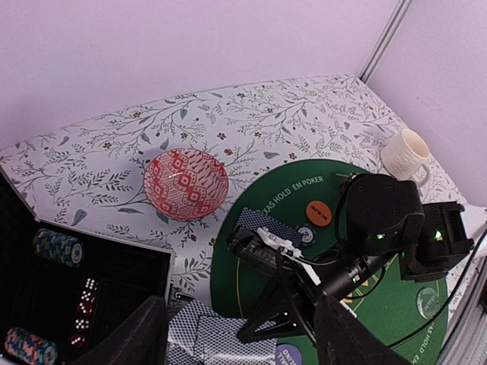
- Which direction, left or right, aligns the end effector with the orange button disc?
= right
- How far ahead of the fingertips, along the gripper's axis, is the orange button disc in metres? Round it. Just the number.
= 0.30
